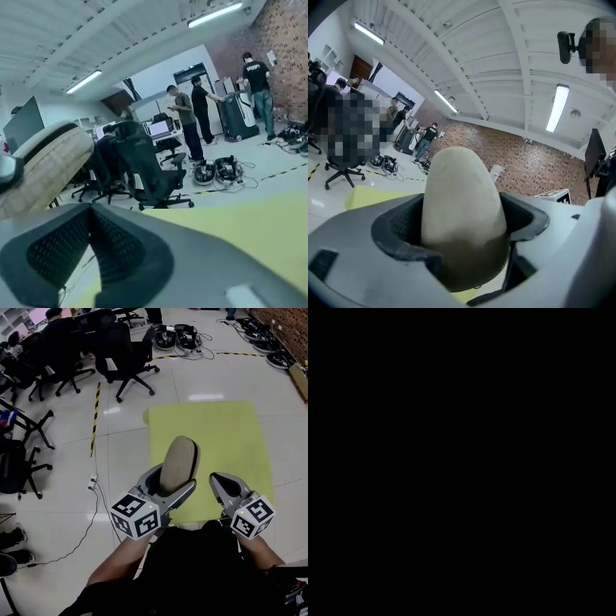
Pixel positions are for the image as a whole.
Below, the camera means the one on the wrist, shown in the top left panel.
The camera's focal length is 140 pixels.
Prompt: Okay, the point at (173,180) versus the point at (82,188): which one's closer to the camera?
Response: point at (173,180)

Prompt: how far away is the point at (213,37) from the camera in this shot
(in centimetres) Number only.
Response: 293

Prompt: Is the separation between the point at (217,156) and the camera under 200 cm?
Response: no

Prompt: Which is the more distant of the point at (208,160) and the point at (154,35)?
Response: point at (154,35)

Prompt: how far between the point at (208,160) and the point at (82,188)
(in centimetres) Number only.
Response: 238

